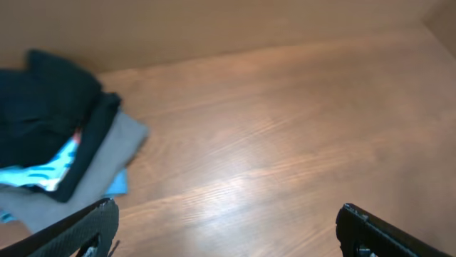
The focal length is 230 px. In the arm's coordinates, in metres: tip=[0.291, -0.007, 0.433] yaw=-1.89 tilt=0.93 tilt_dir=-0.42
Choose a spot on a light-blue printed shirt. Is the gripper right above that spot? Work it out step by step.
Light-blue printed shirt: at (50, 171)
Going straight down, the gripper lands at: (199, 238)
Gap right in the image ≈ -0.267 m
Gap up in the image ≈ 0.097 m
Image right, in the arm's axes = (cos(yaw), sin(yaw)) = (cos(-1.89), sin(-1.89)) = (-0.314, -0.949)
Image up, in the arm's axes = (-sin(yaw), cos(yaw)) = (0.949, -0.314)
Move = gap right · image right + gap up · image up = -0.267 · (-0.314, -0.949) + 0.097 · (0.949, -0.314) = (0.176, 0.223) m
Target = tip + move = (0.291, -0.007) + (0.176, 0.223) = (0.467, 0.216) m
Distance to move = √(0.176² + 0.223²) = 0.284 m
Lined up (within 0.02 m)? 0.284 ≥ 0.02, so no
